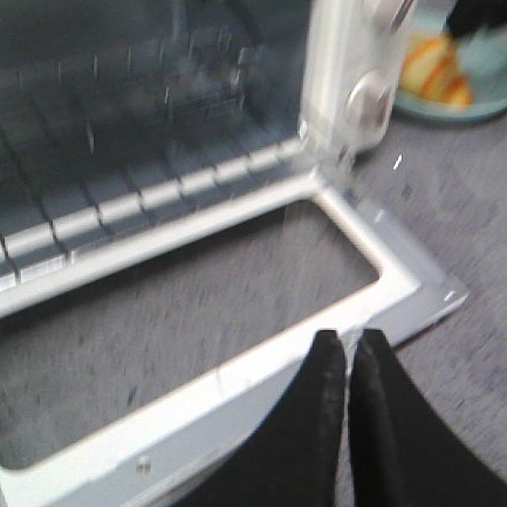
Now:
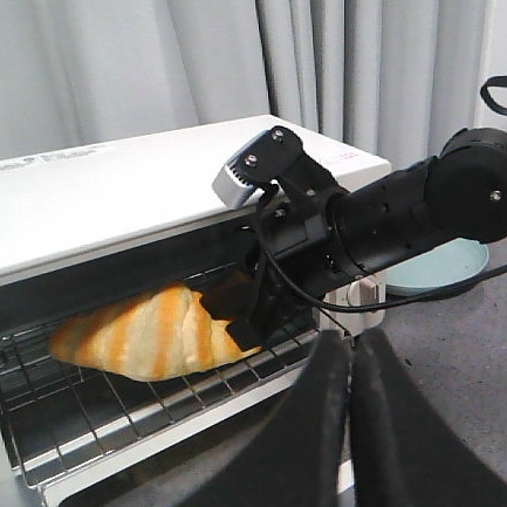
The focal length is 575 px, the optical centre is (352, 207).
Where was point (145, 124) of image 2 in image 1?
out of view
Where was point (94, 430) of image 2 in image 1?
[10, 240]
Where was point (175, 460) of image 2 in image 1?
[119, 281]
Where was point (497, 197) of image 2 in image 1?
moved
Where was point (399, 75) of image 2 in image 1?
out of view
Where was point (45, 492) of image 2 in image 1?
out of view
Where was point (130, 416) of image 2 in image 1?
[59, 226]
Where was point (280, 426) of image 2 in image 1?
on the gripper
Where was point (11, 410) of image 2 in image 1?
out of view
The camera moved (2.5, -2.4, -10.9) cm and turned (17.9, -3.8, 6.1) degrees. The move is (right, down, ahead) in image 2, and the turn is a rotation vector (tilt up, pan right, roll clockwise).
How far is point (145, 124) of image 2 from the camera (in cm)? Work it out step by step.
In image 1: out of view, so can't triangulate
Estimated depth ~ 61.8 cm
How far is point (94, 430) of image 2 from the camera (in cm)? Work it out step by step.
In image 1: (10, 240)
Lens distortion: small
Corrected for the turn = (10, 240) rotated by (-17.9, 3.8, -6.1) degrees = (51, 462)
Shift in x = 51 - 94 = -43 px
Pixels from centre = 51 - 352 = -301 px
Depth = (focal length * move right - pixels from centre * move ahead) / shift = (575 * 2.5 - (-301) * (-10.9)) / (-43) = (1437.5 - 3280.9) / (-43) = -1843.4 / (-43) = 42.9 cm
